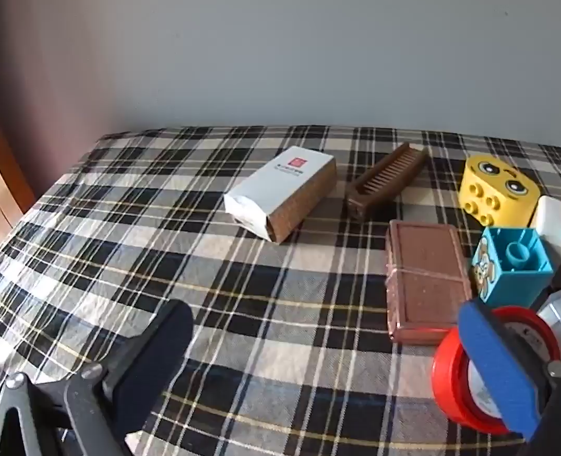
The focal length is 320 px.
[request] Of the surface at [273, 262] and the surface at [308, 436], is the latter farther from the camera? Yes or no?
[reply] No
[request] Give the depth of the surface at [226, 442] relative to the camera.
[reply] Roughly 11.9 cm
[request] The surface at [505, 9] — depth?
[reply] Roughly 19.3 cm
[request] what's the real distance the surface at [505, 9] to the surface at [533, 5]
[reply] Roughly 3.3 cm
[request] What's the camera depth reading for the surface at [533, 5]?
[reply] Roughly 17.7 cm
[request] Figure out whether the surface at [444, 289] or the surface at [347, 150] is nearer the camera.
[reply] The surface at [444, 289]
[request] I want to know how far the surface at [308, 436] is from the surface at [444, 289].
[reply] Roughly 9.5 cm
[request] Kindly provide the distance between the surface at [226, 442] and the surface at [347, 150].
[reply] Roughly 24.9 cm
